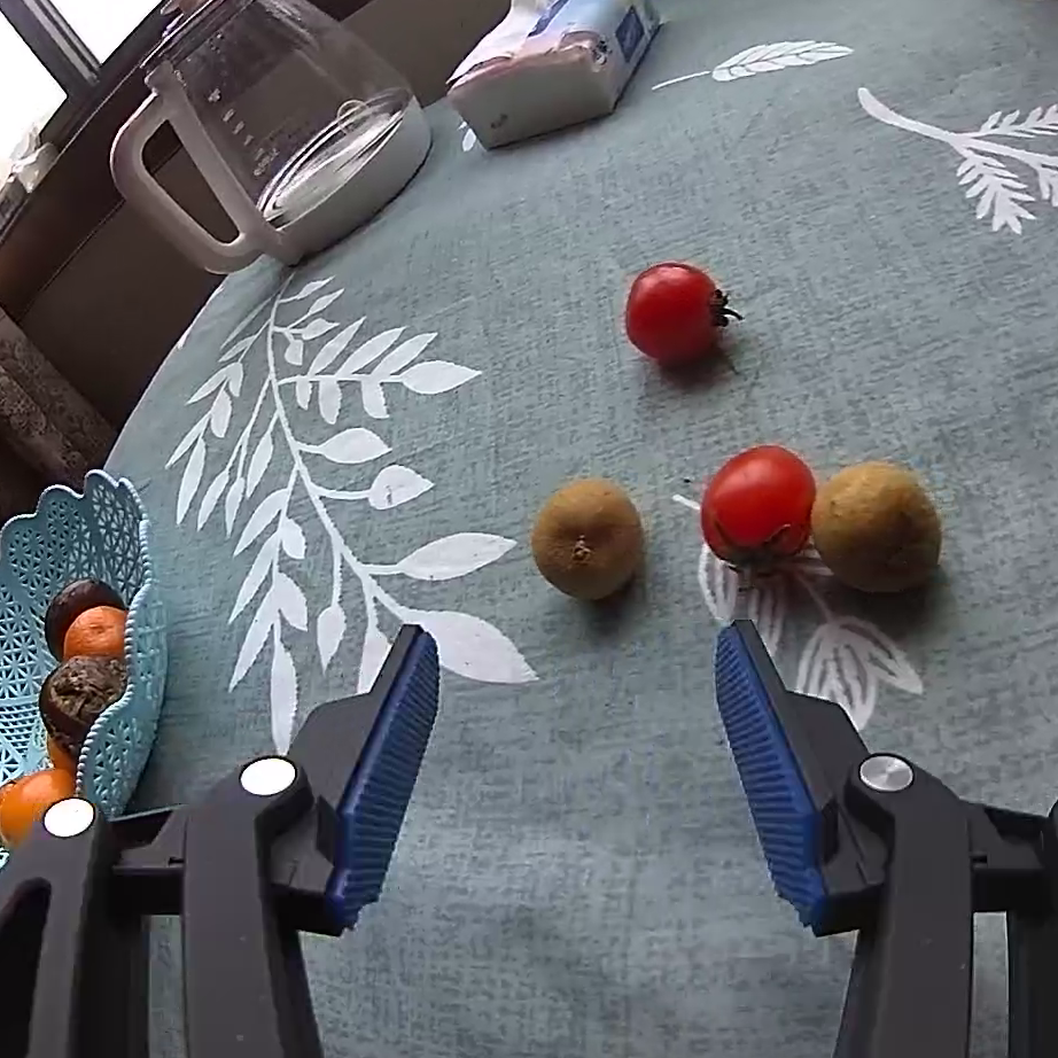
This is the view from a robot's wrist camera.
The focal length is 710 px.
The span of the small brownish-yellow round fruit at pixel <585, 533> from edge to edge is three centimetres.
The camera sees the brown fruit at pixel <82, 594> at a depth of twenty-five centimetres.
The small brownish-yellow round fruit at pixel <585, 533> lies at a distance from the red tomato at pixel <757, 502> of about four centimetres.
